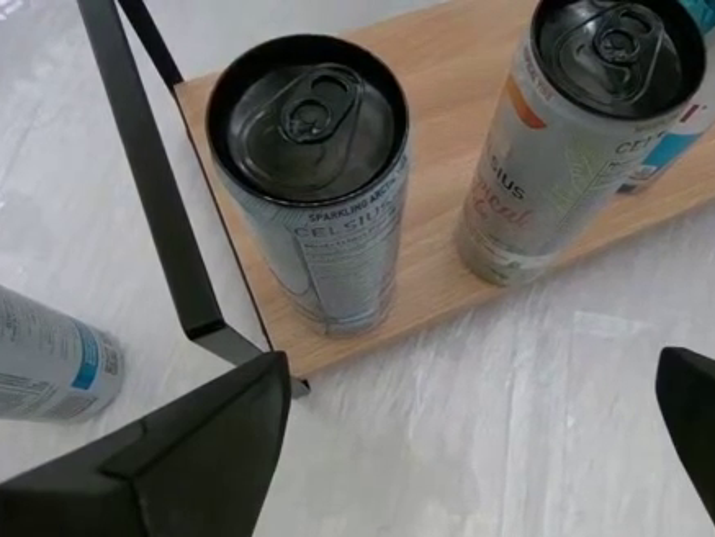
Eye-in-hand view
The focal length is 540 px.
What is the full left/right, up/down, forward/back move of the jaws toward the dark-topped can at column 609, row 59?
A) right by 4.4 cm, up by 6.6 cm and forward by 7.7 cm
B) left by 4.4 cm, down by 6.6 cm and forward by 7.7 cm
C) right by 4.4 cm, down by 6.6 cm and forward by 7.7 cm
D) left by 4.4 cm, up by 6.6 cm and forward by 7.7 cm
A
Please estimate the fingertips' distance from the black-topped silver can at column 306, row 108.
A) 9.0 cm
B) 14.5 cm
A
